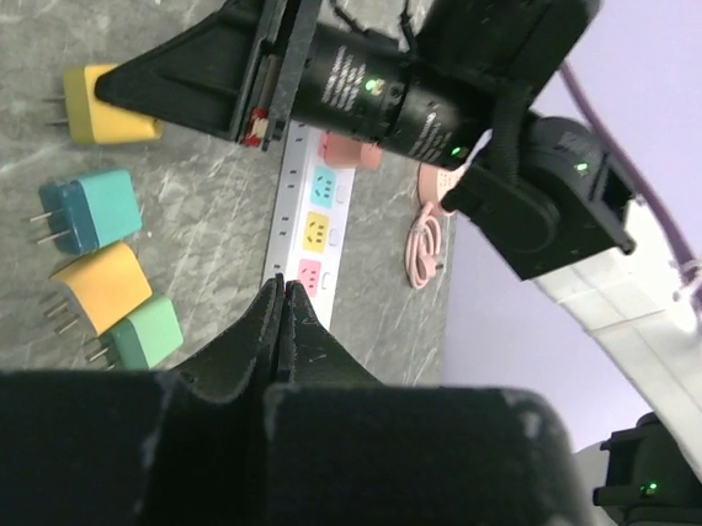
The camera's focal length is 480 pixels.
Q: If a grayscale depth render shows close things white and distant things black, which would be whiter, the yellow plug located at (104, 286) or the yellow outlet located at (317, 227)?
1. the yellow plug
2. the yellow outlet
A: 1
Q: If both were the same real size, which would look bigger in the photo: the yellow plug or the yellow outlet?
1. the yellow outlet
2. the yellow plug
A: 2
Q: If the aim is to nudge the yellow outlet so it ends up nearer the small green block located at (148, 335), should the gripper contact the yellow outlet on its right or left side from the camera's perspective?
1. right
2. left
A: 1
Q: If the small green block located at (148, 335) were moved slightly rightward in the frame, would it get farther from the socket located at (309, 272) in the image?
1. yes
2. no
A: 2
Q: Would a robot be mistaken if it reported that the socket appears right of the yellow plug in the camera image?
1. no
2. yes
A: 1
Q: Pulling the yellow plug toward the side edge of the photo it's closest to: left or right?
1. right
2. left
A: 2
